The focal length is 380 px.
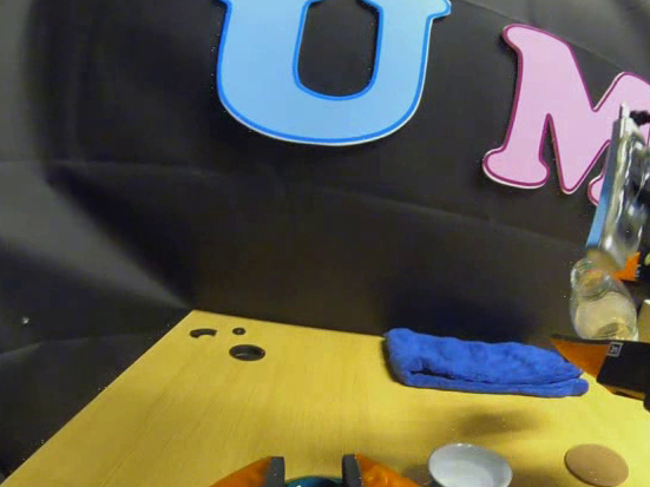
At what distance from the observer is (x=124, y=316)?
1.930 feet

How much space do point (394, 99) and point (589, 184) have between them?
35.1 centimetres

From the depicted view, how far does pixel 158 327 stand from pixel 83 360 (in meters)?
0.162

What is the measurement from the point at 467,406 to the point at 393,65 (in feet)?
1.780

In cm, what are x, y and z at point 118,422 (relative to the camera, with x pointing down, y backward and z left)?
(20.6, -30.8, 21.6)

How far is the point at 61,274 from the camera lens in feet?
1.712

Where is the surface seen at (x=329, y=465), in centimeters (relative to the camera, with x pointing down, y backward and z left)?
(24.0, -30.5, -0.8)

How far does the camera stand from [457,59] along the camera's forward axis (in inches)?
18.49

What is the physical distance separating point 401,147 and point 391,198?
0.282ft

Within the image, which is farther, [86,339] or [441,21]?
[86,339]

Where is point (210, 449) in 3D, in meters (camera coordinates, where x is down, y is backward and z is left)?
(0.223, -0.300, 0.110)

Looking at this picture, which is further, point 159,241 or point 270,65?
point 159,241

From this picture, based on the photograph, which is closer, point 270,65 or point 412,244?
point 270,65

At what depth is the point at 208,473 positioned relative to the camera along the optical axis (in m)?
0.265

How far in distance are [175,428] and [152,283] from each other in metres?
0.348

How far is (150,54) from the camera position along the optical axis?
0.465m

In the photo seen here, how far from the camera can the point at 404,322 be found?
62.0 centimetres

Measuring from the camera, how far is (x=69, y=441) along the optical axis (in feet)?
0.835

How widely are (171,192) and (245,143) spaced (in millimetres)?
145

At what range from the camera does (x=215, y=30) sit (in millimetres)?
456

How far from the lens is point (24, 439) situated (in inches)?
17.41
